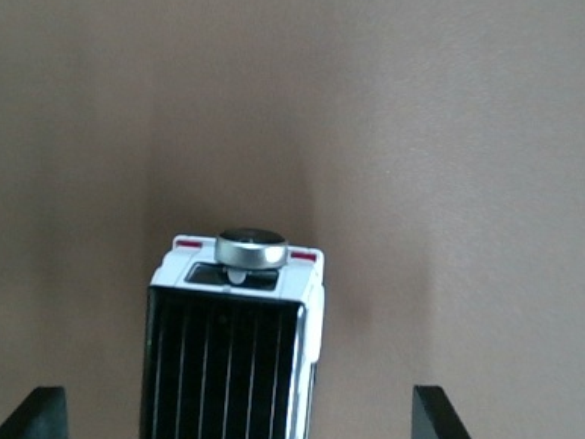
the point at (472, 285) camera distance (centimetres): 20
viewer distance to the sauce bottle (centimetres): no sauce bottle visible
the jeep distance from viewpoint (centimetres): 16
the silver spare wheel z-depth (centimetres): 16
